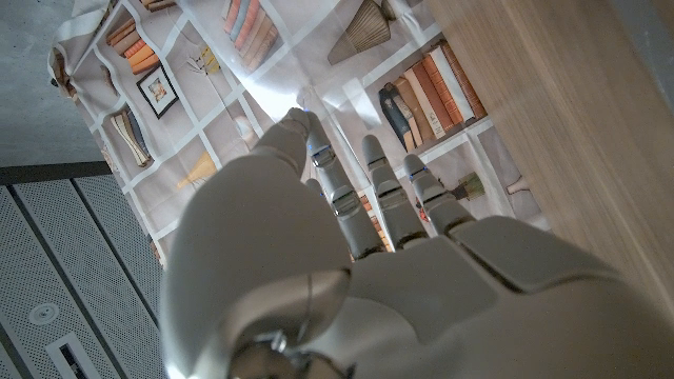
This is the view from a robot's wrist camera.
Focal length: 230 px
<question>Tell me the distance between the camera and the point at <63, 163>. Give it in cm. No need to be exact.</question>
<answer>120</answer>
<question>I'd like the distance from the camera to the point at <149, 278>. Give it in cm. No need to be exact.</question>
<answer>127</answer>
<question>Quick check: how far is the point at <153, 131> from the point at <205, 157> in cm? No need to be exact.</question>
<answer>19</answer>
